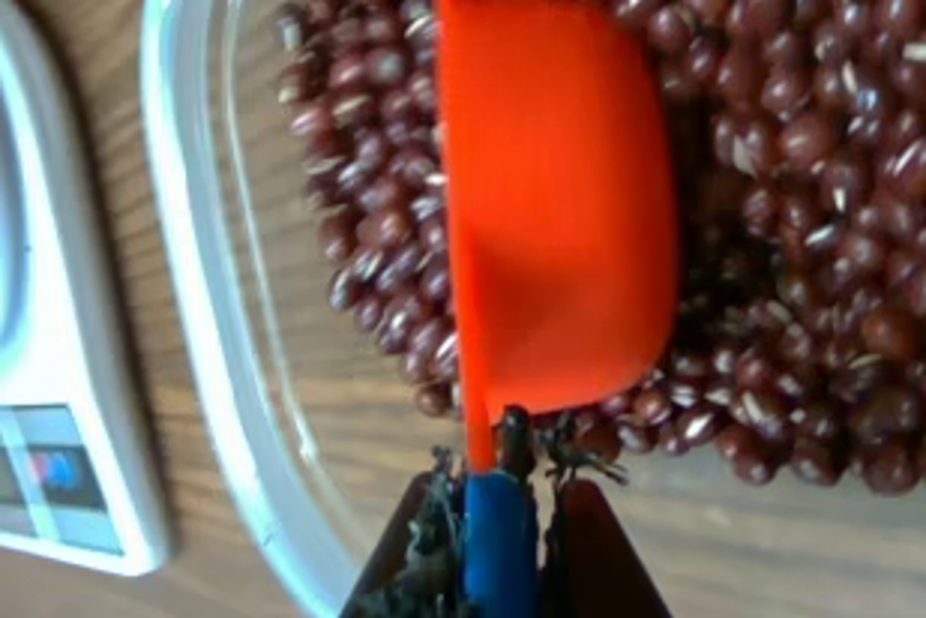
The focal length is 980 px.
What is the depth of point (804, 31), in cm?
11.8
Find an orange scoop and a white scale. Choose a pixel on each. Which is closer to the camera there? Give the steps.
Orange scoop: at (561, 208), depth ≈ 12.2 cm
White scale: at (28, 382), depth ≈ 33.8 cm
Comparison: 12.2 < 33.8
Closer: orange scoop
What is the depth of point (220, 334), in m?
0.147
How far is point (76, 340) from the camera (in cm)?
31.2
